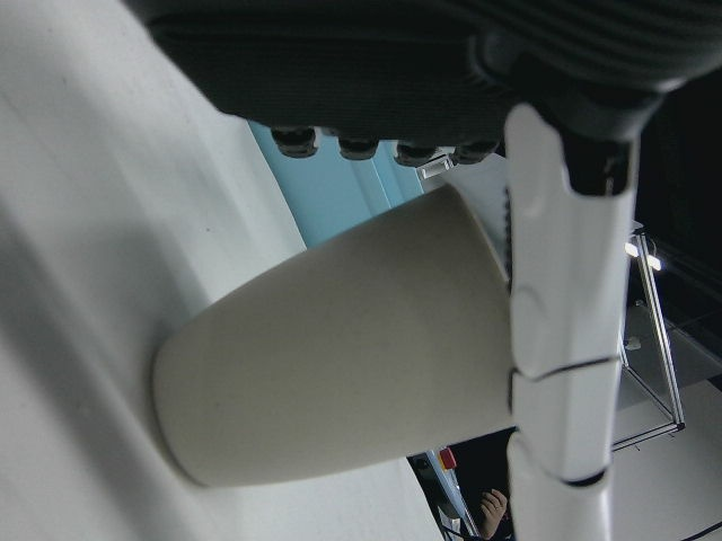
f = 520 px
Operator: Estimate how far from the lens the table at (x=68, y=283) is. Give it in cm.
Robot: roughly 13.9 centimeters
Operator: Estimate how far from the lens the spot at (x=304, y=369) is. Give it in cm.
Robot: roughly 12.6 centimeters
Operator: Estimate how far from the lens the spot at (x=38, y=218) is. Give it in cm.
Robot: roughly 13.8 centimeters
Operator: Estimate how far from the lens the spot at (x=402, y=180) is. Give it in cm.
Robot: roughly 48.1 centimeters
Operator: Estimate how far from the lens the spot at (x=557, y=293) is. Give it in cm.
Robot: roughly 7.9 centimeters
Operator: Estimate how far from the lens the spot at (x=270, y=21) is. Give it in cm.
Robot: roughly 7.2 centimeters
